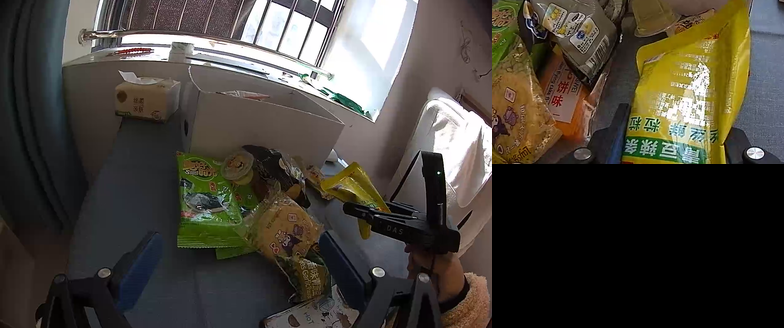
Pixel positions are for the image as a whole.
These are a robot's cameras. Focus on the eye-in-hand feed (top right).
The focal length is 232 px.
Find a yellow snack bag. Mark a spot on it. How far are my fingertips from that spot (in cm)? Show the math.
Where the fingertips would meet: pixel (668, 114), depth: about 12.9 cm
Yellow snack bag: pixel (690, 91), depth: about 10.4 cm
Ahead = object depth - fingertip depth = 10.4 - 12.9 = -2.5 cm
Right of the fingertips: about 1.0 cm
Down from the fingertips: about -1.8 cm
Total distance = sqrt(ahead^2 + right^2 + down^2) = sqrt((-2.5)^2 + 1.0^2 + (-1.8)^2) = 3.2 cm
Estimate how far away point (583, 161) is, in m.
0.074
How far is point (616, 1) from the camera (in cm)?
22.0
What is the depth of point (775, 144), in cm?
14.5
